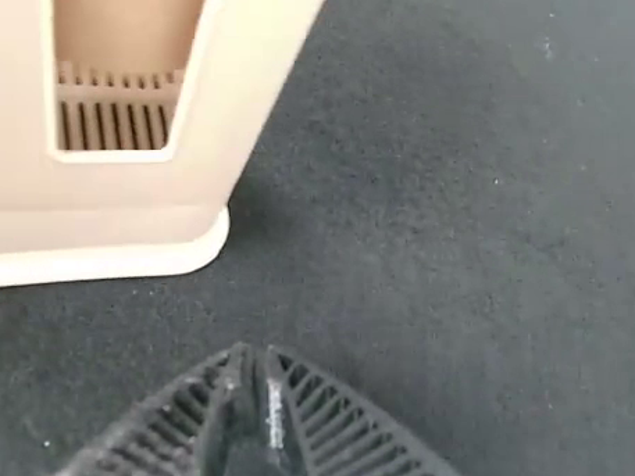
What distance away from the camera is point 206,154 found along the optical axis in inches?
5.49

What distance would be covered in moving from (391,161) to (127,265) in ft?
0.301

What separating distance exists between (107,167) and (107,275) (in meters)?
0.042

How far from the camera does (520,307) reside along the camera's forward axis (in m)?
0.204

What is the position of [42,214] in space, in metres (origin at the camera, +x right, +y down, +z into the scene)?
(-0.064, -0.005, 0.145)

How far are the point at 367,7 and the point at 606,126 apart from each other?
4.01 inches

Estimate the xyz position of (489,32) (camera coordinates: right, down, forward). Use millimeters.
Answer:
(66, -79, 247)

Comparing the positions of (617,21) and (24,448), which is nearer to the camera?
(24,448)

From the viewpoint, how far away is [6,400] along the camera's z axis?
148 mm

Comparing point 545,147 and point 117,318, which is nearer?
point 117,318

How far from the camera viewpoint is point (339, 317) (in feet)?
0.600

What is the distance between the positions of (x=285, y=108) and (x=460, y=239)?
2.78 inches

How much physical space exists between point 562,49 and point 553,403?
0.464 ft

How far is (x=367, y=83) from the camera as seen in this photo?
8.58 inches

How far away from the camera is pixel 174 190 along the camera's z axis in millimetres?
150

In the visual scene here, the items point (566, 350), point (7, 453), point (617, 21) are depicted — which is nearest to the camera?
point (7, 453)

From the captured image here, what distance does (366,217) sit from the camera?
19.8 centimetres

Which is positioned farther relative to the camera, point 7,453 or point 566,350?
point 566,350

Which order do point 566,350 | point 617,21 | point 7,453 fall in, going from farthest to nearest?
point 617,21
point 566,350
point 7,453

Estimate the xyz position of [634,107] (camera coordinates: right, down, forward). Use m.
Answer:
(0.125, -0.051, 0.255)

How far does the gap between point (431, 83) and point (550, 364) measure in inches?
4.08

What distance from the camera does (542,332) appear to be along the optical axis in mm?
203

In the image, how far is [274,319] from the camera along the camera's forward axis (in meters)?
0.176
